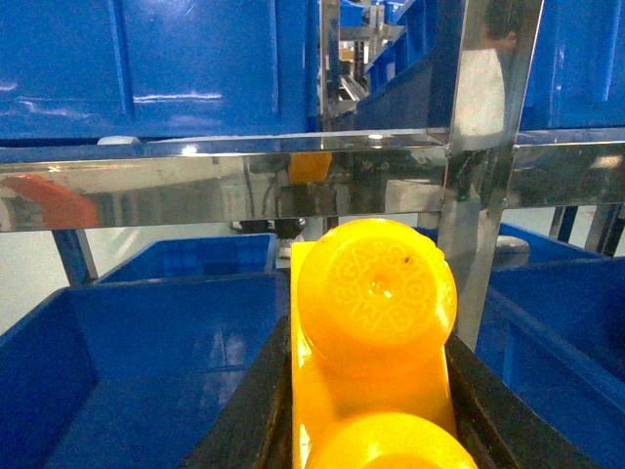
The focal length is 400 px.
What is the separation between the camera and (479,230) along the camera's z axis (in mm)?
246

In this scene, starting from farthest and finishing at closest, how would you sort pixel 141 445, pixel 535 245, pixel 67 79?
pixel 535 245 → pixel 141 445 → pixel 67 79

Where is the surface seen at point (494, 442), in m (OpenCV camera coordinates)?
(0.030, 0.035, 0.069)

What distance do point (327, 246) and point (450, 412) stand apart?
0.041 m

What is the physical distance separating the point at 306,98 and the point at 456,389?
27.1 cm

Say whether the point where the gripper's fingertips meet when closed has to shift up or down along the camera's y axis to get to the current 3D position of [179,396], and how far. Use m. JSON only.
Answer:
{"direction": "down", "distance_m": 0.222}

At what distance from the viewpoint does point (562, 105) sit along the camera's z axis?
27.4 cm

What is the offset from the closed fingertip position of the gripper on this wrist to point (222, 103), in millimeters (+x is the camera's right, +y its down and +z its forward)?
(-81, -125, 189)

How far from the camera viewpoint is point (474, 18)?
0.193 metres

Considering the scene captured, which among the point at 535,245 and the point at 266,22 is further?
the point at 535,245

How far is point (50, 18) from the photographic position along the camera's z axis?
0.253 metres

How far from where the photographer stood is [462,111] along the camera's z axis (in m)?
0.213

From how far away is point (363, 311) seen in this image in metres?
0.064

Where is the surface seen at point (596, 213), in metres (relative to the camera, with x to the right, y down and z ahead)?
(0.737, -0.078, 1.052)

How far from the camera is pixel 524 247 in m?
0.922

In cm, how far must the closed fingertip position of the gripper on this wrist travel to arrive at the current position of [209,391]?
60.7

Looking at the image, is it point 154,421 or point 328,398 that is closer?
point 328,398

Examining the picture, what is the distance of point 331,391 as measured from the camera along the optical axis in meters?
0.070

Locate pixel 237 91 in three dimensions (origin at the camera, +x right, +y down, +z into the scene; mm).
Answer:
(-61, -111, 289)

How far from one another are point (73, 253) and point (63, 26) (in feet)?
2.721

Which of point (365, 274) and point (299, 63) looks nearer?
point (365, 274)

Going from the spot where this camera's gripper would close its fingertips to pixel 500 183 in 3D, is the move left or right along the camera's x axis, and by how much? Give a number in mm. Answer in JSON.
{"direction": "right", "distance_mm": 98}

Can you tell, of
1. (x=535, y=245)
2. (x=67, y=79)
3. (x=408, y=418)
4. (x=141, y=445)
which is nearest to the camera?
(x=408, y=418)

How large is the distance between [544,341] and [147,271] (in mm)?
892

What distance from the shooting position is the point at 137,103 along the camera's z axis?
278mm

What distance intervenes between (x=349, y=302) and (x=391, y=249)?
0.012 m

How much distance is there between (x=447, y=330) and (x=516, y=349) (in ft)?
1.692
